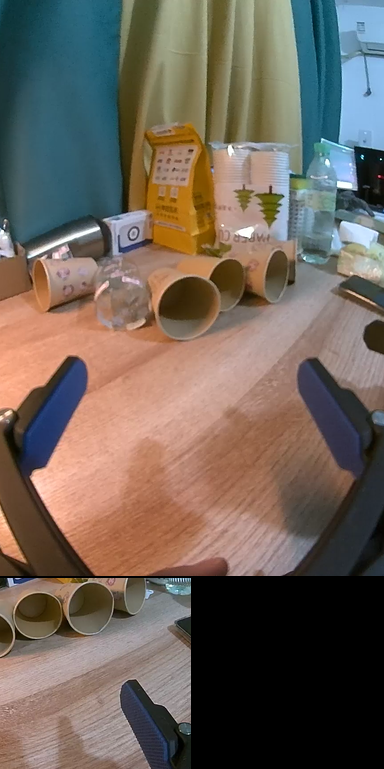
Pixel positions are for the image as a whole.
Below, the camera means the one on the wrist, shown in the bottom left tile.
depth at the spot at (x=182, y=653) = 26 centimetres
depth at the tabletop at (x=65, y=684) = 25 centimetres
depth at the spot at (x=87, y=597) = 32 centimetres
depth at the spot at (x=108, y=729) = 20 centimetres
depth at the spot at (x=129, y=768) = 17 centimetres
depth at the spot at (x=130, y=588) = 34 centimetres
